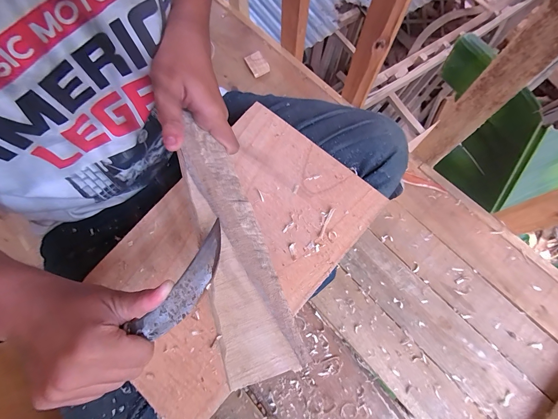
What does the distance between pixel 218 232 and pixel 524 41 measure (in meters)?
0.42

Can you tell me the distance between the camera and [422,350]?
0.49 m

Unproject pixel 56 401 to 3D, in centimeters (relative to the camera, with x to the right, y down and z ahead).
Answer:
(-15.7, 13.5, 20.2)

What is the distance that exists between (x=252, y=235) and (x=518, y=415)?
557 mm

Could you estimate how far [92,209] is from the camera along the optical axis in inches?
14.95

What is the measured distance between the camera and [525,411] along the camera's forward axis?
463 mm

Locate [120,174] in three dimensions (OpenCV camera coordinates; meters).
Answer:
(-0.191, -0.042, 0.346)

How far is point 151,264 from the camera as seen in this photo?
327 mm

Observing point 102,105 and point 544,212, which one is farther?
point 544,212

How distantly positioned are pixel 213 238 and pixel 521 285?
591 mm

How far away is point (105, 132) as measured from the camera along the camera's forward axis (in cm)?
31.4

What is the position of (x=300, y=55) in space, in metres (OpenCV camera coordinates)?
(0.052, -0.377, 0.700)

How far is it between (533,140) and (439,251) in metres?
0.35

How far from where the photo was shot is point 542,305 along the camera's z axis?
507 millimetres

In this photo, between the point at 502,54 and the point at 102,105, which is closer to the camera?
the point at 102,105

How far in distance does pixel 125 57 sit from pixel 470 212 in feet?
2.03

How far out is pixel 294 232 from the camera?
32.7cm

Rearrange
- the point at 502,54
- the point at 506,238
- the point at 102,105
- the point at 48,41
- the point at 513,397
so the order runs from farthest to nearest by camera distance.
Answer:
the point at 506,238
the point at 513,397
the point at 502,54
the point at 102,105
the point at 48,41

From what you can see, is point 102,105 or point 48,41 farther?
point 102,105

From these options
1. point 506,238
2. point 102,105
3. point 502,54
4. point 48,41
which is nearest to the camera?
point 48,41

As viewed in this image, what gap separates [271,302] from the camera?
0.21 metres

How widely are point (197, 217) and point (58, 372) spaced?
0.14 metres

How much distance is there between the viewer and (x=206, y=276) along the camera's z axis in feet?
0.71
